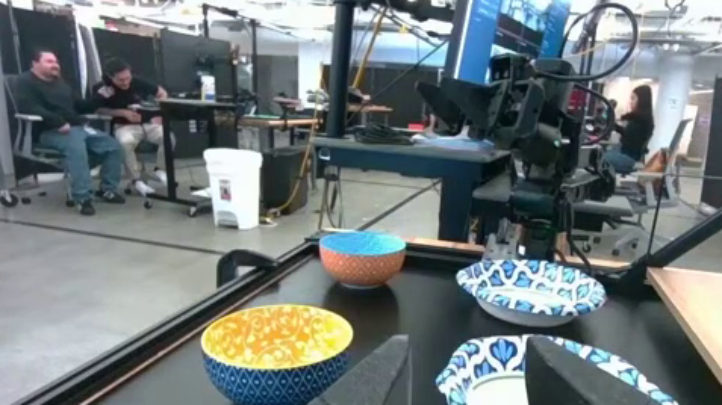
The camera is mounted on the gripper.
> Determine how far the end effector tips are from the bowl located at x=274, y=346. Use cm.
37.5 cm
